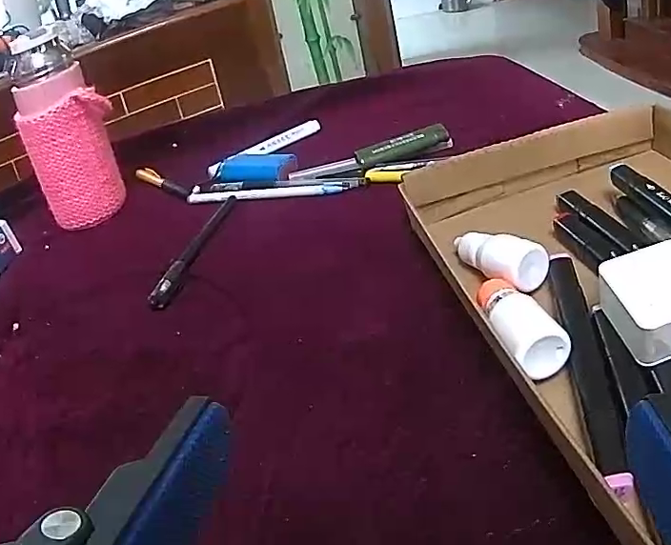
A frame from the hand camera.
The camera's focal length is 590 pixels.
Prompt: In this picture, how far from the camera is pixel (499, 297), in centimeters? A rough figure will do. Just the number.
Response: 28

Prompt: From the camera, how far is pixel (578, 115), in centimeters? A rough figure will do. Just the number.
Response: 49

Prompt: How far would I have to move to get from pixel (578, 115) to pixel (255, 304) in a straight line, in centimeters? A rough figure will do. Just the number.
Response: 34

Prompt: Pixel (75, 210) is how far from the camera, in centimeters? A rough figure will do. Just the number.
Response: 51

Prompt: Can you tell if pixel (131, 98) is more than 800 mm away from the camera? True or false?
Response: true

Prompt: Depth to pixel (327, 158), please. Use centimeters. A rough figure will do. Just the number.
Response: 52

